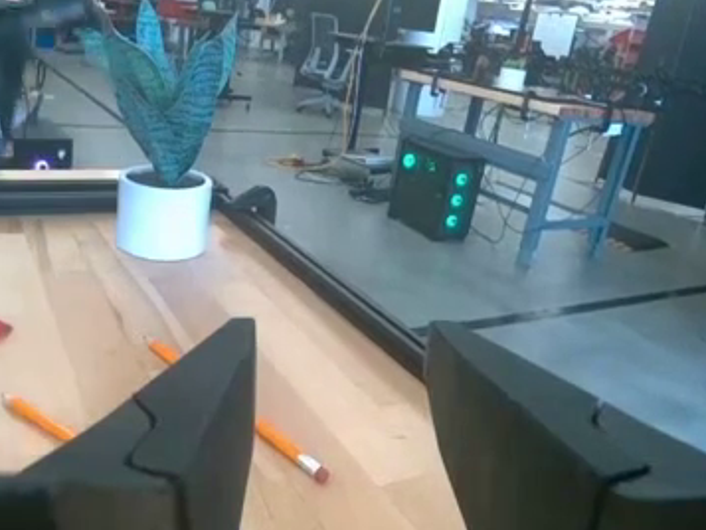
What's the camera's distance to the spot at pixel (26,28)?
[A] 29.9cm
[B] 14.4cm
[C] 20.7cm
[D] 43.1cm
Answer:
[D] 43.1cm
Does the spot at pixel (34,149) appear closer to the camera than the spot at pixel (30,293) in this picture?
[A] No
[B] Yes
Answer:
[A] No
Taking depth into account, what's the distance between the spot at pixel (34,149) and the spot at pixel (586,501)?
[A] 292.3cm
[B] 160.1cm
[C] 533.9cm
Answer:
[A] 292.3cm
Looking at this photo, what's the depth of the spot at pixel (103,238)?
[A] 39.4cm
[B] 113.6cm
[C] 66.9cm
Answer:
[C] 66.9cm
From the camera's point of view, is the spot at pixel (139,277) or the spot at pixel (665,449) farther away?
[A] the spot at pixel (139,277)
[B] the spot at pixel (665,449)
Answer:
[A] the spot at pixel (139,277)
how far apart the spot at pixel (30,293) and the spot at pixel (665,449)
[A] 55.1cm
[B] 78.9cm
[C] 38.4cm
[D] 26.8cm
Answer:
[A] 55.1cm
